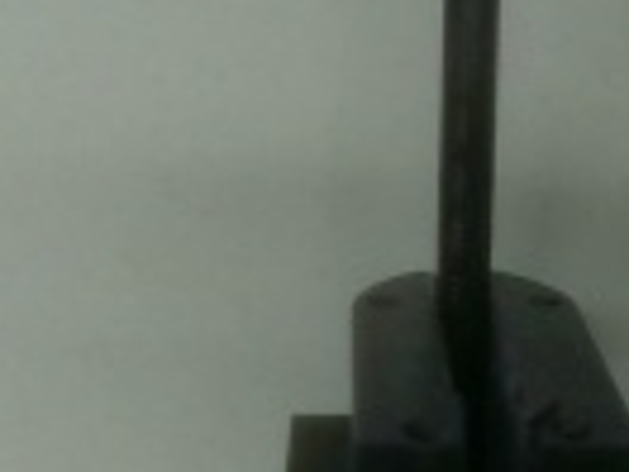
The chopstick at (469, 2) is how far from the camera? About 3.7 in.
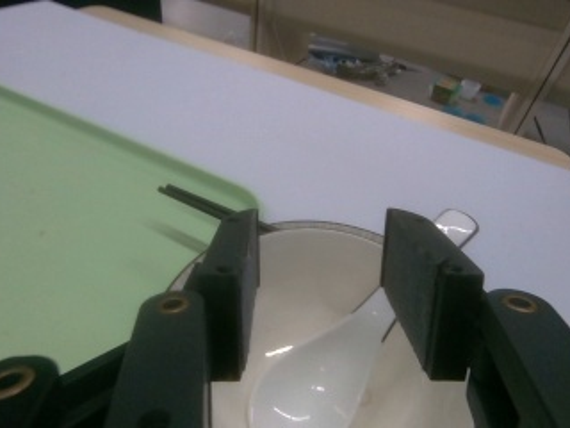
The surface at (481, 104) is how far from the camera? About 81.9 in.
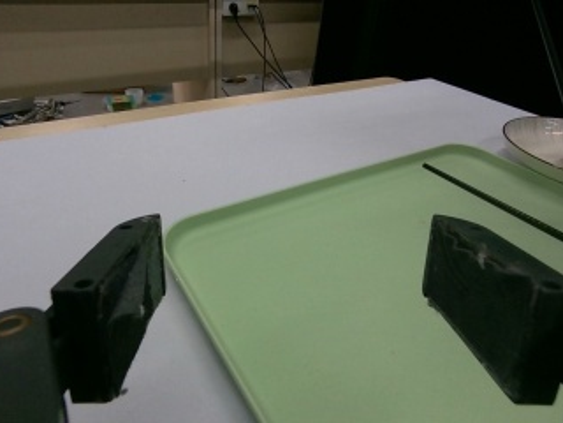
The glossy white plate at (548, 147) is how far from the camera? About 18.3 in.
